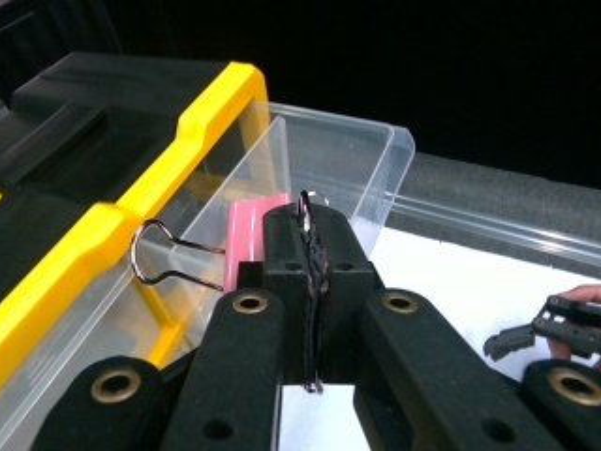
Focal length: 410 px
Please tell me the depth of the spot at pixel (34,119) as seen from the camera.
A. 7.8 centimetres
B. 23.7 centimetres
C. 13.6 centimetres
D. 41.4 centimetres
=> B.
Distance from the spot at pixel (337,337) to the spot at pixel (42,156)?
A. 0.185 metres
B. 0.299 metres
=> A.
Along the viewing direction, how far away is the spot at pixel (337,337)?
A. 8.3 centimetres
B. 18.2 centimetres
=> A.
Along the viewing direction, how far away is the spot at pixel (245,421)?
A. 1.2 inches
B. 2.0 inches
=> B.
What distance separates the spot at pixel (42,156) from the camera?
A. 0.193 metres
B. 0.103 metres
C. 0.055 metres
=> A.
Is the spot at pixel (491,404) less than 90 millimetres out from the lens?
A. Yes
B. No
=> A.
